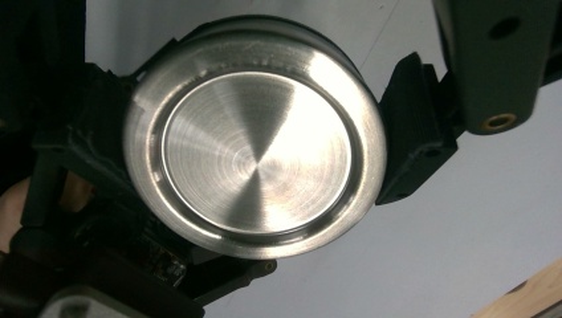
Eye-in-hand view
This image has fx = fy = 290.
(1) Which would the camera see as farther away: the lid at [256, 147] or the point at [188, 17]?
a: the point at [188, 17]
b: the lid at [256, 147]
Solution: a
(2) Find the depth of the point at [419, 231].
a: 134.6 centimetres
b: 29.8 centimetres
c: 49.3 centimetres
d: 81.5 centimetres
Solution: b
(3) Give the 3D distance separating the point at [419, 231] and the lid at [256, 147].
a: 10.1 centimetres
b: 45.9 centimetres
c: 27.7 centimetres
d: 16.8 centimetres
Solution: c
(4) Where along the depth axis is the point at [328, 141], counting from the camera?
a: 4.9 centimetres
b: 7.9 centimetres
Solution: b
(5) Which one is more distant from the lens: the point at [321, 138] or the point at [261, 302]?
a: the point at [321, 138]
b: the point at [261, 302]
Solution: b
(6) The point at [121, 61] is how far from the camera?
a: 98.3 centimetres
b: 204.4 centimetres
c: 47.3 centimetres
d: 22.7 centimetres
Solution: d
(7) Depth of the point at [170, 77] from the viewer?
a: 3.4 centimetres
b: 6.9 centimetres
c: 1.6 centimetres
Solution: b
